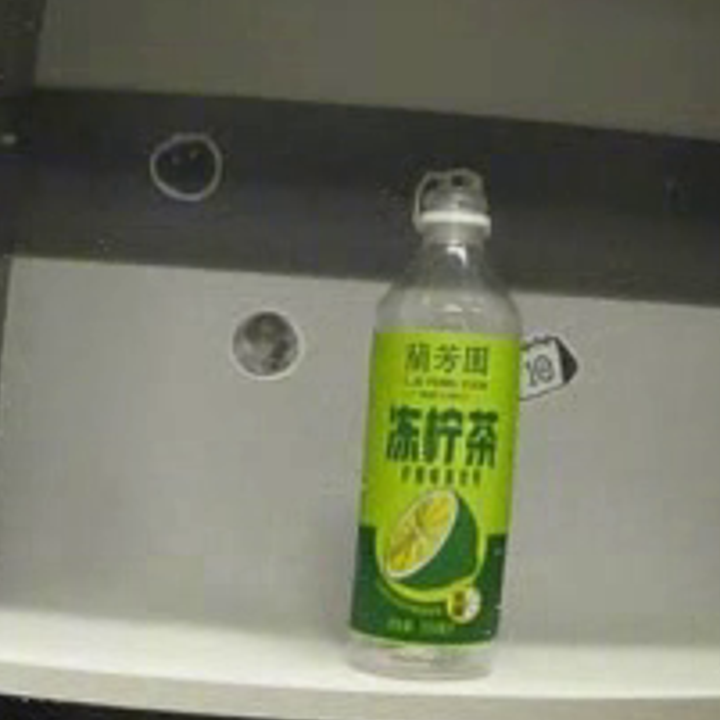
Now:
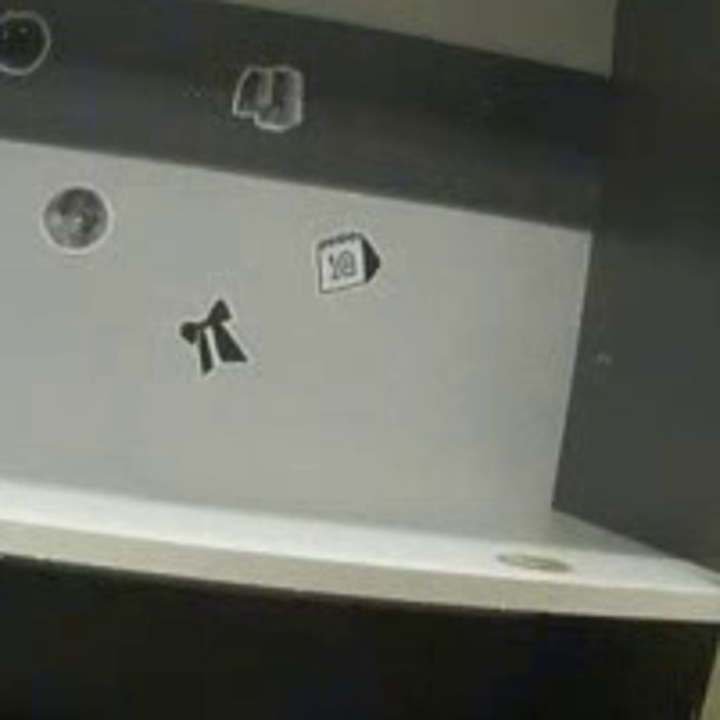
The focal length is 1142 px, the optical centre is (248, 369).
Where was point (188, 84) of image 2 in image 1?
[363, 196]
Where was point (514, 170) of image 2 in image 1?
[699, 257]
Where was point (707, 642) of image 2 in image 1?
out of view
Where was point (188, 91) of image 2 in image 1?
[364, 203]
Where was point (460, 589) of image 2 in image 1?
[695, 710]
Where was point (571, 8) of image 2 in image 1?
out of view
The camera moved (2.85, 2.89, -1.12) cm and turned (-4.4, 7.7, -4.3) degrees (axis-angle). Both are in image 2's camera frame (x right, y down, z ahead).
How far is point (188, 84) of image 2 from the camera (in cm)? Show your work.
Match in image 1: (363, 196)
Lens distortion: too large to triangulate
Depth: about 66.1 cm
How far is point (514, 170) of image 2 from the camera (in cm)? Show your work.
Match in image 1: (699, 257)
Lens distortion: too large to triangulate
Depth: about 69.3 cm
